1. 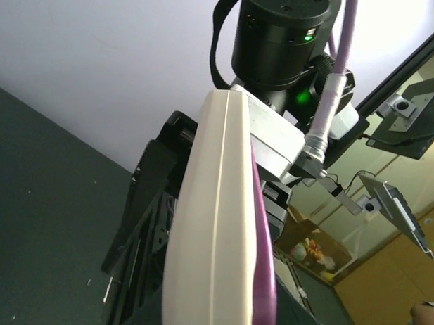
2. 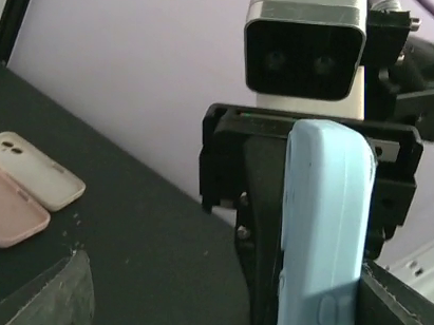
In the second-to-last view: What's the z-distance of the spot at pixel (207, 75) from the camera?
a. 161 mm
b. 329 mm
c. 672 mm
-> c
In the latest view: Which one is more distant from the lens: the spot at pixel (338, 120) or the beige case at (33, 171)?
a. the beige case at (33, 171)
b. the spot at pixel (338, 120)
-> a
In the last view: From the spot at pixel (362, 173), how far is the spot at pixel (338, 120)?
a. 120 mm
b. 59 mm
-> a
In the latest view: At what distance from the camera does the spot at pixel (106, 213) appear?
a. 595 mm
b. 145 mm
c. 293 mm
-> a
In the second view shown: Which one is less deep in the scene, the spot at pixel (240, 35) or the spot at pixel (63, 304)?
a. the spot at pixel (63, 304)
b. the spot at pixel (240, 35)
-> a
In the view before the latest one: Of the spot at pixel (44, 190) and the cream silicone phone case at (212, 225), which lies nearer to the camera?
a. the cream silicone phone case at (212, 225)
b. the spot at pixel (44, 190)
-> a
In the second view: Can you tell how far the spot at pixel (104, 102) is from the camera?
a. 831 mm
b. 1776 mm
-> a
